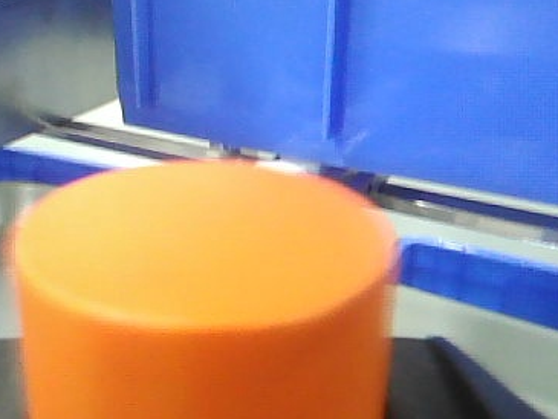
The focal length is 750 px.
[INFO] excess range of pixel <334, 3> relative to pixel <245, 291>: 239 millimeters
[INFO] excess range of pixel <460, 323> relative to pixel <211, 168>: 150 millimeters
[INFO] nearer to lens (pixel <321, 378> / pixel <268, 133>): pixel <321, 378>
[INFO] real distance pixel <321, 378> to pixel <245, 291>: 11 millimeters
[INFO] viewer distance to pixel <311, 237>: 79 millimeters
